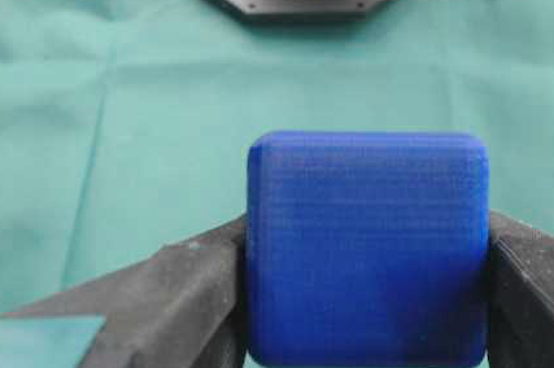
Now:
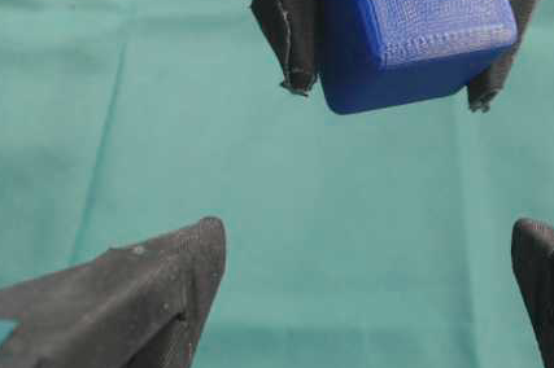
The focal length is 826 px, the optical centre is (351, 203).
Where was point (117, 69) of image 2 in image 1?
[95, 126]
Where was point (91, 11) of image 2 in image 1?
[67, 61]
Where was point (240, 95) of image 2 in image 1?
[227, 153]
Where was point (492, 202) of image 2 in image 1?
hidden
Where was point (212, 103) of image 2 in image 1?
[196, 162]
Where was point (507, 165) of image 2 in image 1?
hidden
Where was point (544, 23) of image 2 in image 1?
[550, 63]
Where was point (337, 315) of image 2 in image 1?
out of view
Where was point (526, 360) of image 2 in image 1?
out of view
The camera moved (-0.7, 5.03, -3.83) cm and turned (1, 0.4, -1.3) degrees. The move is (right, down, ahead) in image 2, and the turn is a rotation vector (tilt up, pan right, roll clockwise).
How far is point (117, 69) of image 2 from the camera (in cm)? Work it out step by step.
In image 1: (95, 126)
Lens distortion: small
Corrected for the turn = (95, 126) rotated by (-1, -0.4, 1.3) degrees = (91, 135)
Shift in y = 135 − 69 = 66 px
Pixels from centre = 135 − 203 = -68 px
Depth = (focal length × move down − pixels from centre × move ahead) / shift = (826 × 5.03 − (-68) × (-3.83)) / 66 = (4154.78 − 260.44) / 66 = 3894.34 / 66 = 59.0 cm
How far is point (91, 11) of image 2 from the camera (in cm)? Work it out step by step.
In image 1: (67, 61)
Lens distortion: small
Corrected for the turn = (67, 61) rotated by (-1, -0.4, 1.3) degrees = (65, 69)
Shift in y = 69 − 11 = 58 px
Pixels from centre = 69 − 203 = -134 px
Depth = (focal length × move down − pixels from centre × move ahead) / shift = (826 × 5.03 − (-134) × (-3.83)) / 58 = (4154.78 − 513.22) / 58 = 3641.56 / 58 = 62.8 cm
